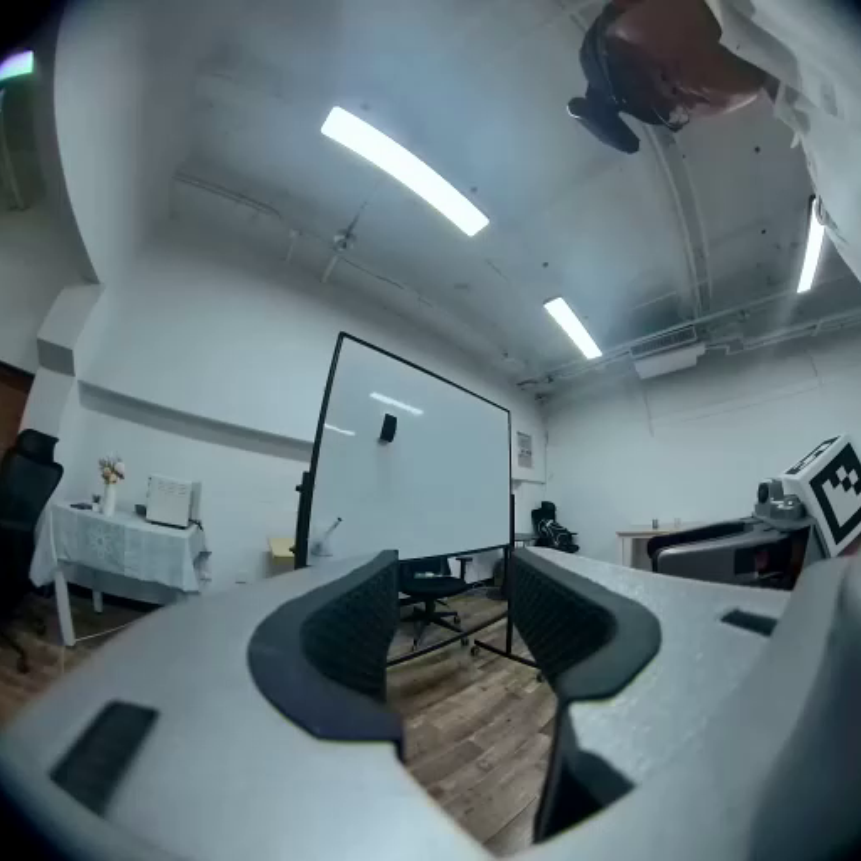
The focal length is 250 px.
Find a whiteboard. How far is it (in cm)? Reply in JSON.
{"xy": [412, 458], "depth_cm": 112.0}
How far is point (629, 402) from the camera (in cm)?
362.9
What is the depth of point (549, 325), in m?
3.215
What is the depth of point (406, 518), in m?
1.032
